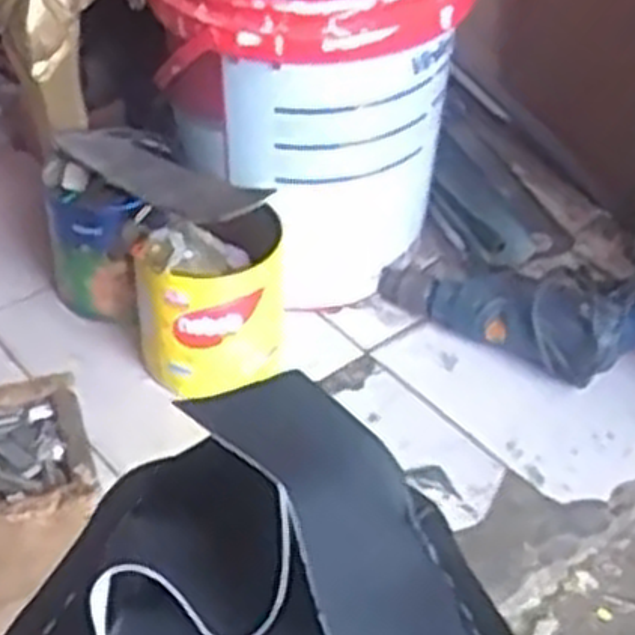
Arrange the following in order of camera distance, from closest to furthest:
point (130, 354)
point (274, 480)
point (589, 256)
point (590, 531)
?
point (274, 480), point (590, 531), point (130, 354), point (589, 256)

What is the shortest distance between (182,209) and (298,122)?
142 millimetres

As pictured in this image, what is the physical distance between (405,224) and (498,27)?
296mm

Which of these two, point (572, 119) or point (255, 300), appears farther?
point (572, 119)

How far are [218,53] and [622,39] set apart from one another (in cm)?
41.0

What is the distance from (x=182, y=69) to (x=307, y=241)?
8.71 inches

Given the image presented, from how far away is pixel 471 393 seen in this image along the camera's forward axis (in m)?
1.127

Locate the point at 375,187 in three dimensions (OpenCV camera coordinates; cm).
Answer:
(5.7, -13.2, 114.1)

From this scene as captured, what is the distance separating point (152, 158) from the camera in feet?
3.707

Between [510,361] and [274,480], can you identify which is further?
[510,361]

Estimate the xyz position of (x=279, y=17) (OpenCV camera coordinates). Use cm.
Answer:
(-3.3, -25.2, 94.0)

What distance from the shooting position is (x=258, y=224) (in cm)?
107.6

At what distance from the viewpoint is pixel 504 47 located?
133.3cm

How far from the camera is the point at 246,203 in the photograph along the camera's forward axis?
1.076m

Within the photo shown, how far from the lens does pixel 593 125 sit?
1.267 meters

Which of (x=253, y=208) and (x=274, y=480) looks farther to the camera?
(x=253, y=208)

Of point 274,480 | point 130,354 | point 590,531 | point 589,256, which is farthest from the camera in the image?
point 589,256

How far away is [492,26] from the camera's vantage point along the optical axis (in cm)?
132.8

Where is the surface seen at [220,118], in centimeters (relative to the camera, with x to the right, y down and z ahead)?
(-9.3, -19.0, 105.5)

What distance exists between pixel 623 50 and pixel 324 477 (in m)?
0.821

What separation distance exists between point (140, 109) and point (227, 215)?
13.91 inches

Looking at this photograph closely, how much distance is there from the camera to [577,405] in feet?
3.660

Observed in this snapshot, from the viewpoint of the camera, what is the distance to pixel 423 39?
1.002 metres
